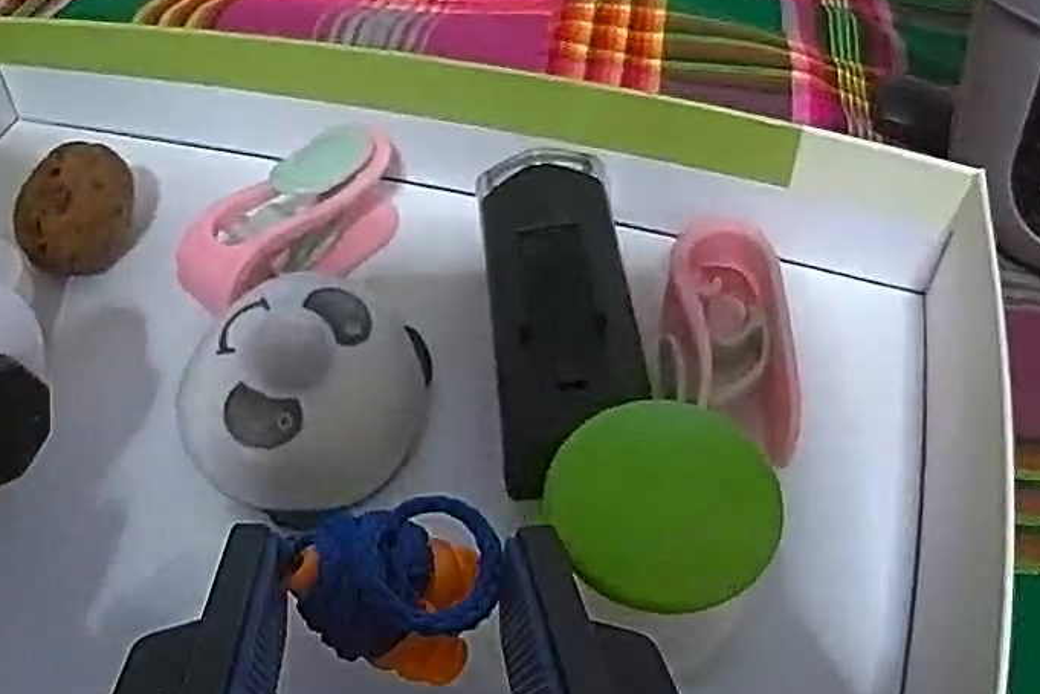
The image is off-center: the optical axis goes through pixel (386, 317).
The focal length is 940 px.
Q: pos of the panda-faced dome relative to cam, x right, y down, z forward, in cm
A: -1.3, 1.3, 15.2
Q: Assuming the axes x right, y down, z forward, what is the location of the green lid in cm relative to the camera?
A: 3.7, 2.8, 11.9
